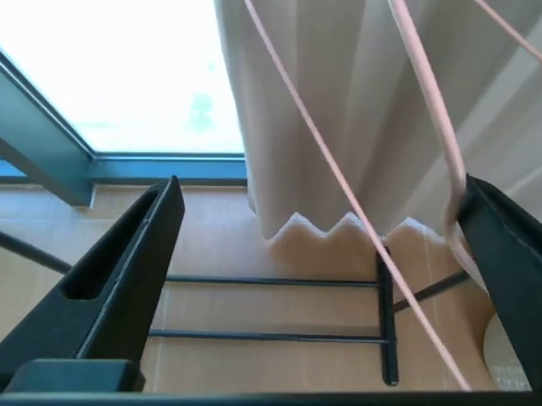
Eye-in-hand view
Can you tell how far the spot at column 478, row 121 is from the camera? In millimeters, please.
595 millimeters

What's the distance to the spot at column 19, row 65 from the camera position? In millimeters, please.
955 millimeters

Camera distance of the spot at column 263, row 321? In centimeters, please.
113.9 centimeters

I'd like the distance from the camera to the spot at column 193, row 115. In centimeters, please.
114.0 centimeters

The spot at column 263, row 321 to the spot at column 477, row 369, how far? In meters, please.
0.643 meters

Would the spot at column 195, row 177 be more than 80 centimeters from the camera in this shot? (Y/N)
Y

